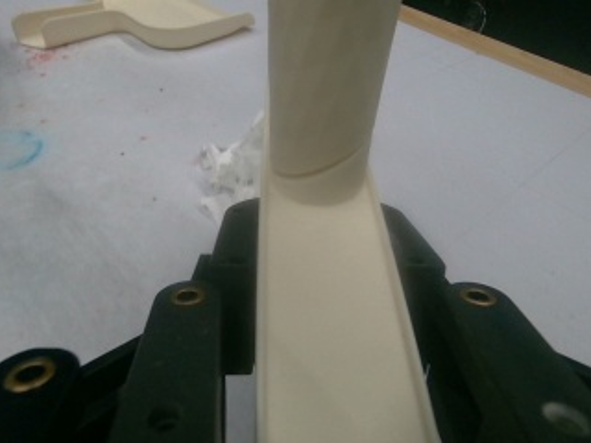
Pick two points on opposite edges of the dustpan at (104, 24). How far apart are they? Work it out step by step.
True span ≈ 20.4 cm
Edges: (13, 24), (252, 24)
Apparent span = 252 − 13 = 239 px
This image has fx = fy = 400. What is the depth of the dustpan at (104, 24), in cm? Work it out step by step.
Depth = focal length × true span ÷ apparent span = 400 × 20.4 ÷ 239 = 34.1 cm
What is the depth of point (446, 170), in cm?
25.1
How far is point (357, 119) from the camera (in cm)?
8.6
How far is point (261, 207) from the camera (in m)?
0.09
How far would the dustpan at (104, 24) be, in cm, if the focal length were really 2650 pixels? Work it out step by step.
Depth = focal length × true span ÷ apparent span = 2650 × 20.4 ÷ 239 = 226.2 cm
